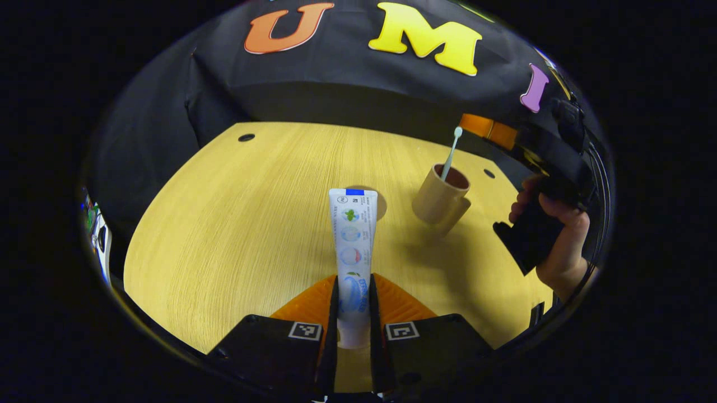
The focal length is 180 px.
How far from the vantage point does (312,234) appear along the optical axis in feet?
0.93

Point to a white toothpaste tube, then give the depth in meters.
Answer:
[352, 235], 0.123 meters

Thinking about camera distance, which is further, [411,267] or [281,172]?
[281,172]

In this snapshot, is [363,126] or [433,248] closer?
[433,248]

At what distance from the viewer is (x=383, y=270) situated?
0.845 feet

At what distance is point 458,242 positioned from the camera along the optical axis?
31.5cm

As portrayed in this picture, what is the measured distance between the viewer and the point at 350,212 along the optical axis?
0.12 m

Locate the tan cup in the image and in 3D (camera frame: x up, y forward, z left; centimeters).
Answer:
(440, 198), at (1.8, 28.7, -14.2)

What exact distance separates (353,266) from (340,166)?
33.9cm

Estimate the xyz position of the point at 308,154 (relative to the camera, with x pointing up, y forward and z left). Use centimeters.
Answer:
(15.9, 43.3, 12.7)

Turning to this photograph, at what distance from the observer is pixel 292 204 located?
318 mm

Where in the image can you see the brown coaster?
[381, 207]

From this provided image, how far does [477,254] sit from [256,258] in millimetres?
409

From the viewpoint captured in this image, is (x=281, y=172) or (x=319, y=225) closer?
(x=319, y=225)

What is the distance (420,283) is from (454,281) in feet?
0.22

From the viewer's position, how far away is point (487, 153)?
591 millimetres

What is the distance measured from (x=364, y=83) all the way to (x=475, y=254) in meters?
0.58

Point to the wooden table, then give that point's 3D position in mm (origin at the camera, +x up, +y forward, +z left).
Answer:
(224,224), at (-33, 260, 242)

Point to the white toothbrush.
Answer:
[448,162]

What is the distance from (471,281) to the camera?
0.846 ft

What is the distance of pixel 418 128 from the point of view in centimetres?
54.8

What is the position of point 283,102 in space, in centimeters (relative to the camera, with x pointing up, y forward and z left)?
(39.3, 45.6, 24.3)
